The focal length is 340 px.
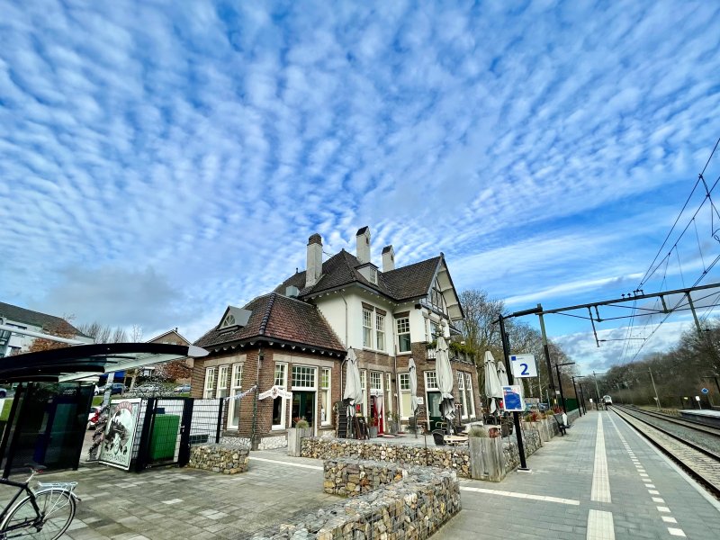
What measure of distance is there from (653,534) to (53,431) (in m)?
13.2

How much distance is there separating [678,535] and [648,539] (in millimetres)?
534

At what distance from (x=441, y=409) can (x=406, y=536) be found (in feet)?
30.7

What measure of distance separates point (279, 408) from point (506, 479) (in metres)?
9.47

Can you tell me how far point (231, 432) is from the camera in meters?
14.2

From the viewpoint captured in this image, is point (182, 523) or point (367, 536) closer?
point (367, 536)

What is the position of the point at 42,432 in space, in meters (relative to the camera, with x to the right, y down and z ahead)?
(-8.37, 4.29, 8.99)

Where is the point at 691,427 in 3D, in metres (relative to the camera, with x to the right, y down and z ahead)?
(25.07, 11.87, 25.75)

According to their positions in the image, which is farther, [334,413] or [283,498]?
[334,413]

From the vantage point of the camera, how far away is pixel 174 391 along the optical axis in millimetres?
32500

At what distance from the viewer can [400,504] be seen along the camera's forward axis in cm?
445

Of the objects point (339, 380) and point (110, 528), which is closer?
point (110, 528)

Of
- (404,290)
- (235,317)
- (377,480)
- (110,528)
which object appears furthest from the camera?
(404,290)

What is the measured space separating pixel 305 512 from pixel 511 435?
964 centimetres

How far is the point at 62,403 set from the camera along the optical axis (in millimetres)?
9312

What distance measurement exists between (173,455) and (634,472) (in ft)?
42.8

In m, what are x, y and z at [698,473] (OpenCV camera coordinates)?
(8.56, 5.15, 8.61)

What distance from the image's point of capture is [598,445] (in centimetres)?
1462

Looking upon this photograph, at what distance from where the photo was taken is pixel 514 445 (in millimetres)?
10188

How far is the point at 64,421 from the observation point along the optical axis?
9320 millimetres

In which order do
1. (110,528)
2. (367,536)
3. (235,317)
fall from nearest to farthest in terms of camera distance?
(367,536), (110,528), (235,317)

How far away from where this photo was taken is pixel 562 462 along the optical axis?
10.6 metres

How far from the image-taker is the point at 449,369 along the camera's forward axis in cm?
1310
